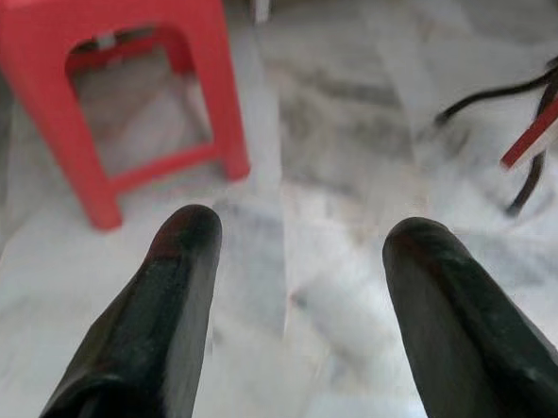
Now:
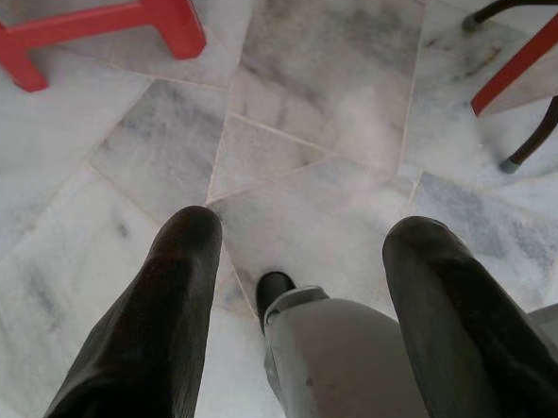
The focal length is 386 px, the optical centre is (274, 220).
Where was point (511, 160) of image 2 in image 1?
[514, 206]
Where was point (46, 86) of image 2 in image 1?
[121, 224]
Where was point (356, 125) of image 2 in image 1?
[388, 204]
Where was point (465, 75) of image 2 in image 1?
[453, 154]
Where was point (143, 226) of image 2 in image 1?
[234, 329]
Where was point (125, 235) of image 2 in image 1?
[220, 341]
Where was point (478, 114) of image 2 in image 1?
[511, 164]
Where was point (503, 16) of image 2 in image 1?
[461, 111]
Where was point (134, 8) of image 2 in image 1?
[211, 145]
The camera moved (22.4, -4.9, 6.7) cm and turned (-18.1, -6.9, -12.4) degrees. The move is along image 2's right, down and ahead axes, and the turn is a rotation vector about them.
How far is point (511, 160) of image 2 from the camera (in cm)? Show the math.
Match in image 1: (514, 206)
Lens distortion: small
Corrected for the turn = (514, 206) rotated by (18.1, 6.9, 12.4) degrees = (608, 139)
Shift in x = 608 - 511 = 97 px
Pixels from centre = 608 - 274 = 334 px
Depth = (focal length × move right - pixels from centre × move ahead) / shift = (386 × 22.4 - 334 × 6.7) / 97 = (8646.4 - 2237.8) / 97 = 6408.6 / 97 = 66.1 cm
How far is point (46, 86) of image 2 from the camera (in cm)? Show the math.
Match in image 1: (121, 224)
Lens distortion: small
Corrected for the turn = (121, 224) rotated by (18.1, 6.9, 12.4) degrees = (181, 72)
Shift in x = 181 - 46 = 135 px
Pixels from centre = 181 - 274 = -93 px
Depth = (focal length × move right - pixels from centre × move ahead) / shift = (386 × 22.4 - (-93) × 6.7) / 135 = (8646.4 - (-623.1)) / 135 = 9269.5 / 135 = 68.7 cm
